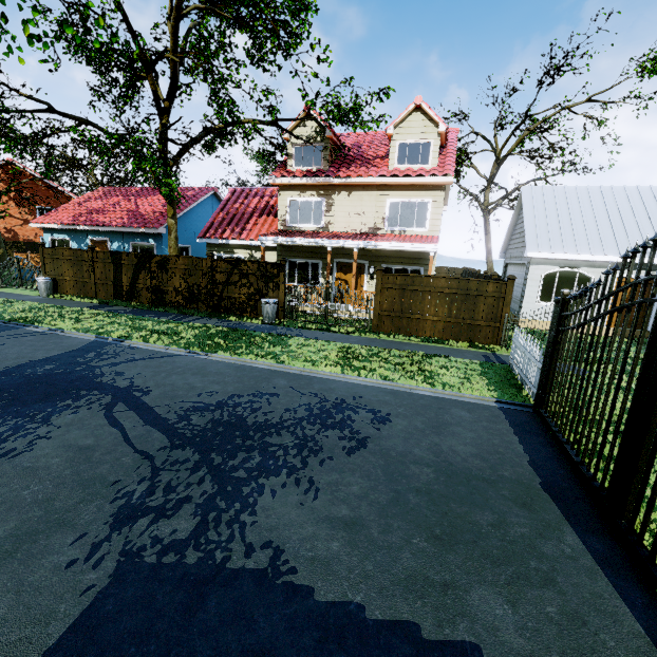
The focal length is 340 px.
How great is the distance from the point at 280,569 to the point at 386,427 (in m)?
3.30

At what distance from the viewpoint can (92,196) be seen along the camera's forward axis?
2521 cm

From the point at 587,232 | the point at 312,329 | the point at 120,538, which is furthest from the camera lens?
the point at 587,232

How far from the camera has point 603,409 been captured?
4.65m

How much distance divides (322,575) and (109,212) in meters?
25.8

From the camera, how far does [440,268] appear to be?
30185mm

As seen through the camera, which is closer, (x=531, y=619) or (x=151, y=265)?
(x=531, y=619)

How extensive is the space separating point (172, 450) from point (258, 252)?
15387 mm

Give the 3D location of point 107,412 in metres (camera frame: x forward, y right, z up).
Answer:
(6.08, -3.97, -1.51)

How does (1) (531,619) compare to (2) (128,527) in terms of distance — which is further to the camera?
(2) (128,527)

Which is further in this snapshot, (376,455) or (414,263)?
(414,263)

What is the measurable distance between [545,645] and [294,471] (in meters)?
3.07

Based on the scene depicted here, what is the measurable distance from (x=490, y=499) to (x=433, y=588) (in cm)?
170

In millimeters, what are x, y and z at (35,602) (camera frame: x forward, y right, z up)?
(2847, -2477, -2319)

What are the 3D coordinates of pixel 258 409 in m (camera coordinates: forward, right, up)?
(6.55, -1.36, -1.57)

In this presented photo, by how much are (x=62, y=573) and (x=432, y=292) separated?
11479 millimetres

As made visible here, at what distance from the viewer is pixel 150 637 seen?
104 inches

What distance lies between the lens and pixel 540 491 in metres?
4.59

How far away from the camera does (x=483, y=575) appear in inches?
130

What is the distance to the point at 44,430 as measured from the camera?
17.7 ft

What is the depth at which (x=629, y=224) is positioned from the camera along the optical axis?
14313 mm

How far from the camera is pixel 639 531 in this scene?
359 cm

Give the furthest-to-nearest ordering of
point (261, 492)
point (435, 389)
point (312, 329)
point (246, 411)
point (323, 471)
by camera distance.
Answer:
point (312, 329) > point (435, 389) > point (246, 411) > point (323, 471) > point (261, 492)
